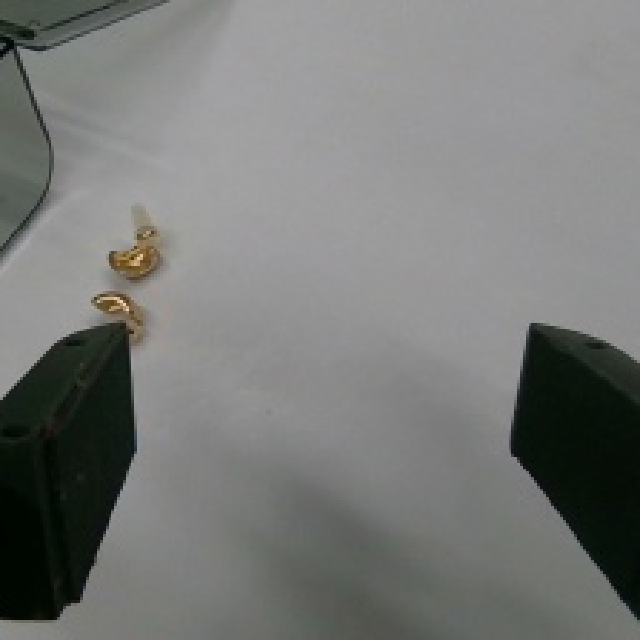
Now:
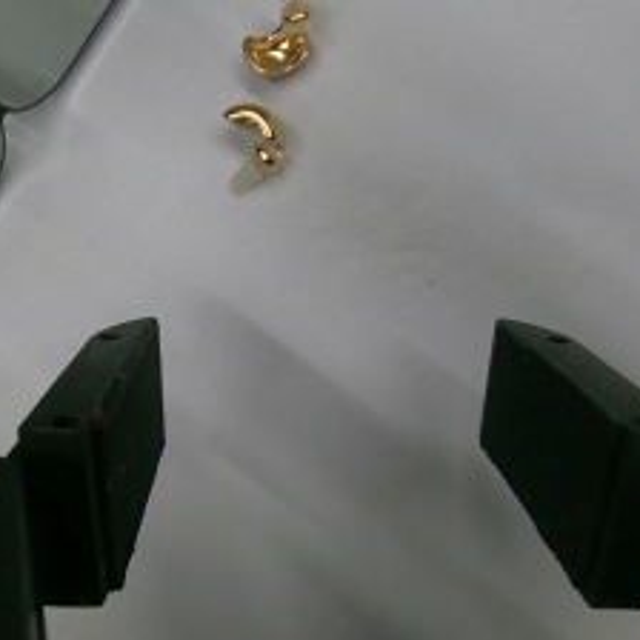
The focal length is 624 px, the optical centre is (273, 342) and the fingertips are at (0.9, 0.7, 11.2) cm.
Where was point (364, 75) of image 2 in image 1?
[202, 272]
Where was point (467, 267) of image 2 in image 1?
[298, 395]
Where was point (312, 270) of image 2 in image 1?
[170, 412]
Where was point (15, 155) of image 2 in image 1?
out of view
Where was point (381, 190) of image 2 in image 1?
[223, 347]
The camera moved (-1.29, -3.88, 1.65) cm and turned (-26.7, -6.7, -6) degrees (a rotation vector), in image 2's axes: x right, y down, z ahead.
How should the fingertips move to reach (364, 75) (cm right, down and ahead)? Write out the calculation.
In image 1: (202, 272)
Lens distortion: small
Without the rotation = (202, 272) rotated by (26.7, 6.7, 6) degrees = (297, -68)
Parallax in y = -68 - 75 = -143 px
Pixels from centre = -68 - 342 = -410 px
Depth = (focal length × move down - pixels from centre × move ahead) / parallax = (624 × (-3.88) - (-410) × 1.65) / (-143) = (-2421.12 - (-676.5)) / (-143) = -1744.62 / (-143) = 12.2 cm
Right of the camera = (x - centre x) × depth / focal length = (364 - 273) × 12.2 / 624 = 1.8 cm
Down from the camera = (y - centre y) × depth / focal length = (75 - 342) × 12.2 / 624 = -5.2 cm
Offset = (right, down, depth) - fingertips = (1.8, -5.2, 12.2) - (0.9, 0.7, 11.2) = (0.9, -5.9, 1.0) cm
Between the fingers? no
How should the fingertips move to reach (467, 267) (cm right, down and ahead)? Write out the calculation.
In image 1: (298, 395)
Lens distortion: small
Without the rotation = (298, 395) rotated by (26.7, 6.7, 6) degrees = (388, 98)
Parallax in y = 98 - 267 = -169 px
Pixels from centre = 98 - 342 = -244 px
Depth = (focal length × move down - pixels from centre × move ahead) / parallax = (624 × (-3.88) - (-244) × 1.65) / (-169) = (-2421.12 - (-402.6)) / (-169) = -2018.52 / (-169) = 11.9 cm
Right of the camera = (x - centre x) × depth / focal length = (467 - 273) × 11.9 / 624 = 3.7 cm
Down from the camera = (y - centre y) × depth / focal length = (267 - 342) × 11.9 / 624 = -1.4 cm
Offset = (right, down, depth) - fingertips = (3.7, -1.4, 11.9) - (0.9, 0.7, 11.2) = (2.8, -2.1, 0.7) cm
Between the fingers? maybe
